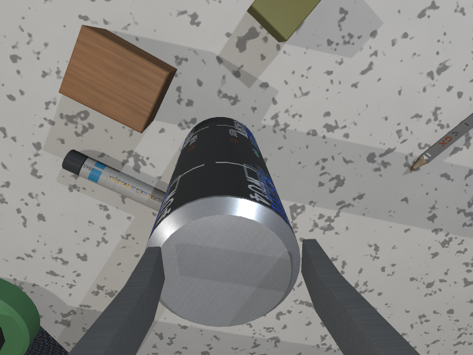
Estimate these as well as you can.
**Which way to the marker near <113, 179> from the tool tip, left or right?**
left

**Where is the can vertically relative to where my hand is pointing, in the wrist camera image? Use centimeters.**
up: 0.8

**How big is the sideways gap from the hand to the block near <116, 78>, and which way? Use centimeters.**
left: 5.9

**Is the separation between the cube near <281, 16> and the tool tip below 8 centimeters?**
no

